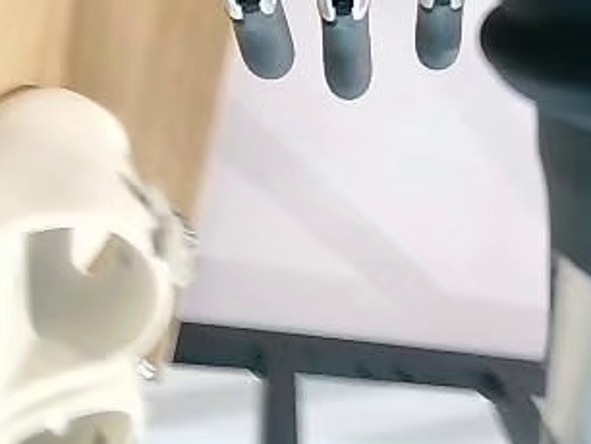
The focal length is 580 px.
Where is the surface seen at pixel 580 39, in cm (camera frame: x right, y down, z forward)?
(2.7, -1.8, 5.2)

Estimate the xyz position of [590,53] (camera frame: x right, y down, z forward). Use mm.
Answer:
(28, -16, 52)

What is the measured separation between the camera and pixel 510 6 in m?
0.06

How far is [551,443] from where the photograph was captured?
3.74 inches

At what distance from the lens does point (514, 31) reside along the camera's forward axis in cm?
5.9

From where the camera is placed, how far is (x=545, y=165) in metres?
0.07

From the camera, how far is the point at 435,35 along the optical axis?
156 mm

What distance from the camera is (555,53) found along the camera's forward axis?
5.4 cm

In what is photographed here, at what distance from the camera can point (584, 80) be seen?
0.05 m

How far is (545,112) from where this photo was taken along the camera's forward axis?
60 mm

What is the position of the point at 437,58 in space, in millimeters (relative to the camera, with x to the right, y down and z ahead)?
(42, -48, 164)

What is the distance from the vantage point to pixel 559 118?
5.8cm
